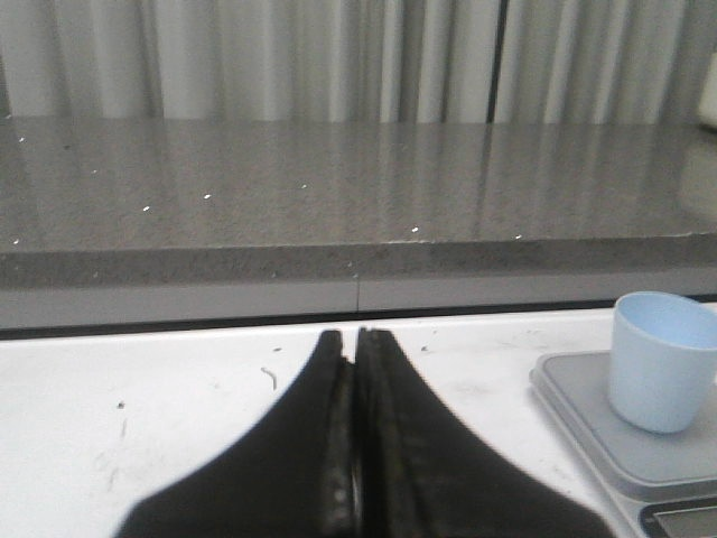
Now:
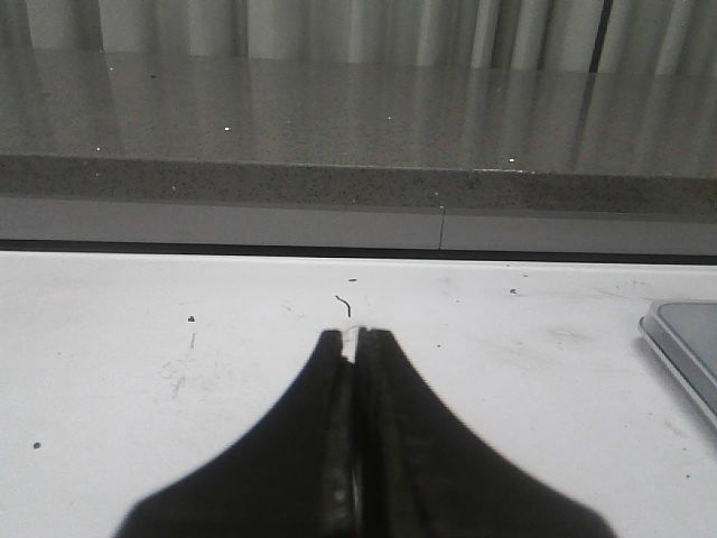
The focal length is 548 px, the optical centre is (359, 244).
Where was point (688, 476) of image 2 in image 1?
hidden
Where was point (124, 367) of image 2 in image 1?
[55, 467]
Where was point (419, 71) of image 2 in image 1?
[332, 128]
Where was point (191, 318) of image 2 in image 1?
[119, 405]
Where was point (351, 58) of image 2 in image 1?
[266, 115]
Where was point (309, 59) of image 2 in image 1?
[226, 119]
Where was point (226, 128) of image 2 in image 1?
[145, 207]
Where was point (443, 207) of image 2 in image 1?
[356, 276]
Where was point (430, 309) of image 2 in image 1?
hidden
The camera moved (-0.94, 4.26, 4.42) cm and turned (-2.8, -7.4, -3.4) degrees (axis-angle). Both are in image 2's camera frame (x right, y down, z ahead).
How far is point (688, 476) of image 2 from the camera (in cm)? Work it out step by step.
Same point in image 1: hidden, so can't triangulate
Depth by eye ~ 32.0 cm
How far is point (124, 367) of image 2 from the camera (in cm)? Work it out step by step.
Same point in image 1: (55, 467)
Lens distortion: small
Corrected for the turn = (55, 467) rotated by (2.8, 7.4, 3.4) degrees = (135, 409)
Parallax in y = 409 - 367 = 42 px
Pixels from centre = 409 - 244 = 165 px
Depth = (focal length * move down - pixels from centre * move ahead) / parallax = (548 * 4.26 - 165 * 4.42) / 42 = (2334.48 - 729.3) / 42 = 1605.18 / 42 = 38.2 cm
